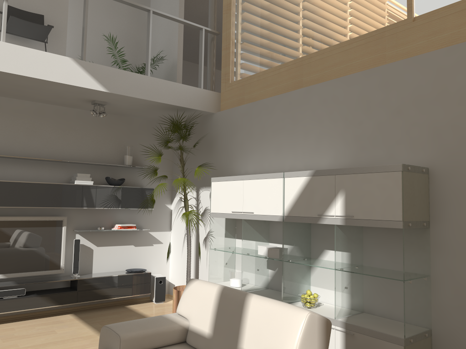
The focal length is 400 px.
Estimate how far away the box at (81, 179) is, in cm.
535.7
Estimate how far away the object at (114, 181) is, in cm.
563.8
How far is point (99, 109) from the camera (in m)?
5.030
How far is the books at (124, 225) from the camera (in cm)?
570.3
